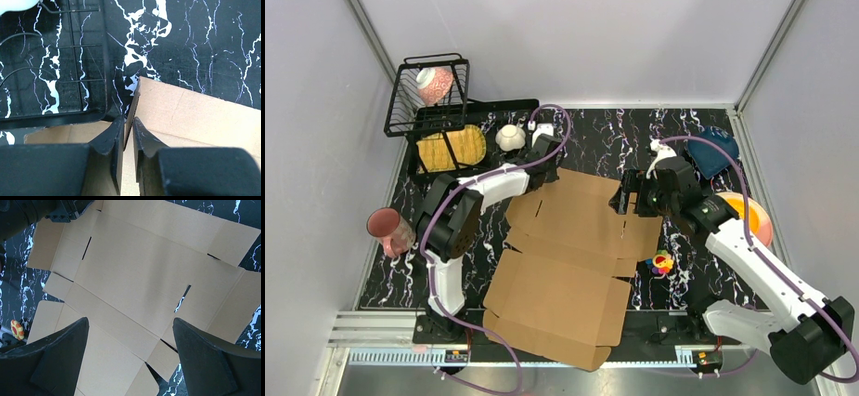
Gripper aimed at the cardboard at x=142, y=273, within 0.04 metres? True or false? false
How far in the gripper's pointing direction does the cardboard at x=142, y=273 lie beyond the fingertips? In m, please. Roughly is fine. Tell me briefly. Approx. 0.17 metres.
